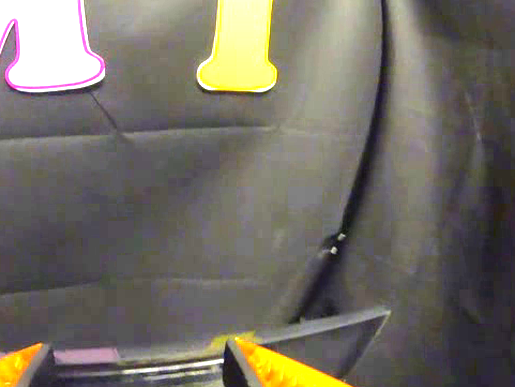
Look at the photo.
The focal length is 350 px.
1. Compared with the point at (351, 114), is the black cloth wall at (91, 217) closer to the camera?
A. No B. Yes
B.
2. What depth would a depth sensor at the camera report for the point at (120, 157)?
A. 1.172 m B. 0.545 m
B.
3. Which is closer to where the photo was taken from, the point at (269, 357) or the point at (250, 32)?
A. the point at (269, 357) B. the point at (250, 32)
A.
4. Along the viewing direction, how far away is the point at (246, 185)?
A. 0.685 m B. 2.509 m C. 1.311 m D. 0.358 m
A.
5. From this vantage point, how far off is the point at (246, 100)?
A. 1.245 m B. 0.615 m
B.
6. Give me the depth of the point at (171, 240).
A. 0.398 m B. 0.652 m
B.
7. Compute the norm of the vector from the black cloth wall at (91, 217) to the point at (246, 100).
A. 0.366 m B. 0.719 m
A.
